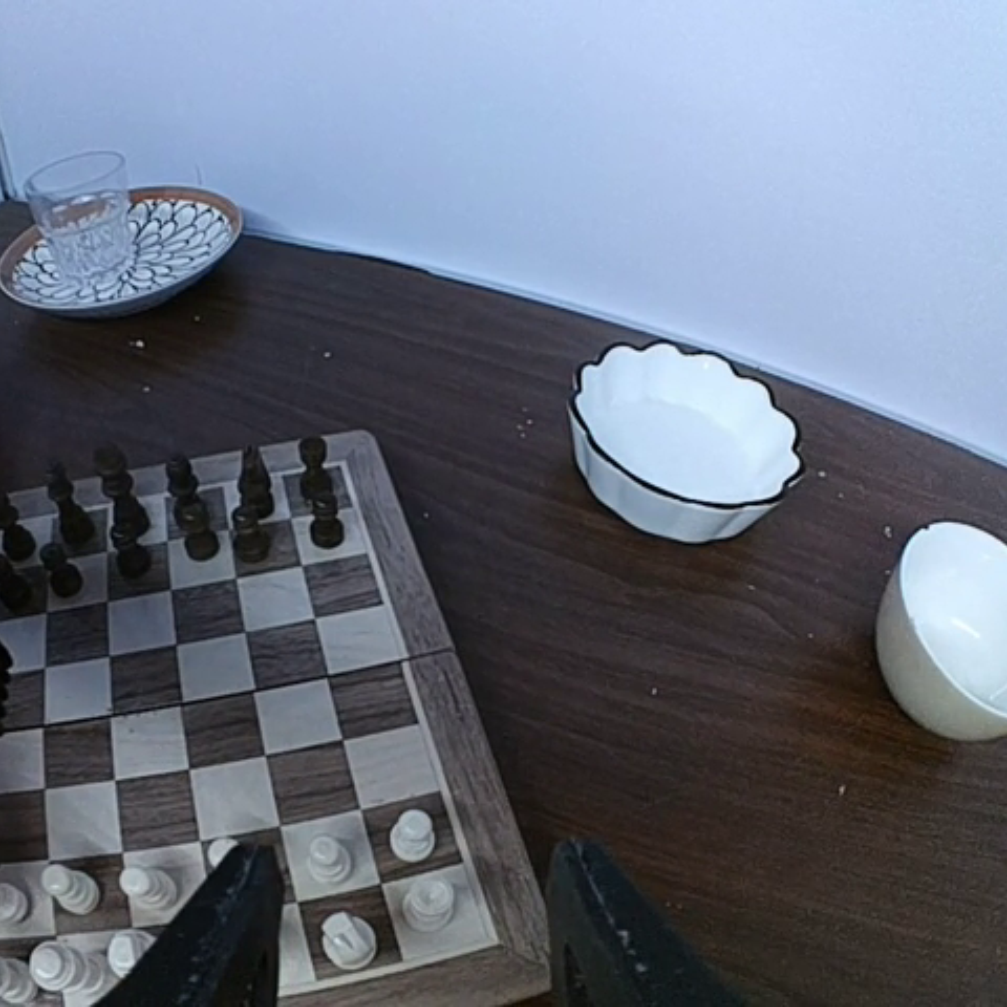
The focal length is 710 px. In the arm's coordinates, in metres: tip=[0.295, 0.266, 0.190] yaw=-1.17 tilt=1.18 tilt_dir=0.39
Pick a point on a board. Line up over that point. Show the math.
Board: at (280, 701)
Going straight down, the gripper lands at: (410, 978)
Gap right in the picture: about -0.052 m
Gap up in the picture: about 0.109 m
Picture right, in the arm's axes = (cos(yaw), sin(yaw)) = (cos(-1.17), sin(-1.17)) = (0.390, -0.921)
Picture up, in the arm's axes = (-sin(yaw), cos(yaw)) = (0.921, 0.390)
Move = gap right * picture right + gap up * picture up = -0.052 * (0.390, -0.921) + 0.109 * (0.921, 0.390) = (0.080, 0.090) m
New position = tip + move = (0.295, 0.266) + (0.080, 0.090) = (0.375, 0.356) m
Distance to move = sqrt(0.080^2 + 0.090^2) = 0.120 m
Lined up to begin with (within 0.02 m)? 0.120 >= 0.02, so no
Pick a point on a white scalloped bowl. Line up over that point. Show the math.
White scalloped bowl: at (684, 445)
Going straight down, the gripper lands at: (410, 978)
Gap right in the picture: about 0.170 m
Gap up in the picture: about 0.284 m
Picture right, in the arm's axes = (cos(yaw), sin(yaw)) = (cos(-1.17), sin(-1.17)) = (0.390, -0.921)
Picture up, in the arm's axes = (-sin(yaw), cos(yaw)) = (0.921, 0.390)
Move = gap right * picture right + gap up * picture up = 0.170 * (0.390, -0.921) + 0.284 * (0.921, 0.390) = (0.328, -0.046) m
New position = tip + move = (0.295, 0.266) + (0.328, -0.046) = (0.623, 0.220) m
Distance to move = sqrt(0.328^2 + (-0.046)^2) = 0.331 m
Lined up to begin with (within 0.02 m)? 0.331 >= 0.02, so no
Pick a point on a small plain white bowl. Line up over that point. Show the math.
Small plain white bowl: at (970, 630)
Going straight down, the gripper lands at: (410, 978)
Gap right in the picture: about 0.309 m
Gap up in the picture: about 0.131 m
Picture right, in the arm's axes = (cos(yaw), sin(yaw)) = (cos(-1.17), sin(-1.17)) = (0.390, -0.921)
Picture up, in the arm's axes = (-sin(yaw), cos(yaw)) = (0.921, 0.390)
Move = gap right * picture right + gap up * picture up = 0.309 * (0.390, -0.921) + 0.131 * (0.921, 0.390) = (0.241, -0.233) m
New position = tip + move = (0.295, 0.266) + (0.241, -0.233) = (0.536, 0.033) m
Distance to move = sqrt(0.241^2 + (-0.233)^2) = 0.335 m
Lined up to begin with (within 0.02 m)? 0.335 >= 0.02, so no
